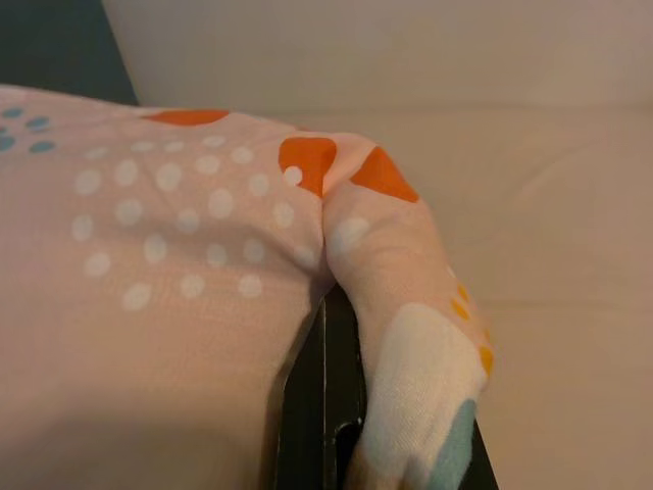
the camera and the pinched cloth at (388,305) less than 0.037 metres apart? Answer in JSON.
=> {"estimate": false}
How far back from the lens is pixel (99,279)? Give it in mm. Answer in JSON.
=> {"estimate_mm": 87}
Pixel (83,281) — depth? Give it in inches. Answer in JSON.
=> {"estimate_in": 3.4}
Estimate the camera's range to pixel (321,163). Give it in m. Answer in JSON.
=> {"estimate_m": 0.114}
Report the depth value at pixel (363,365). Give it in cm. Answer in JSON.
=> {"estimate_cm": 7.1}
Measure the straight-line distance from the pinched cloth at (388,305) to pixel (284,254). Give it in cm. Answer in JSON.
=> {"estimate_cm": 3.5}
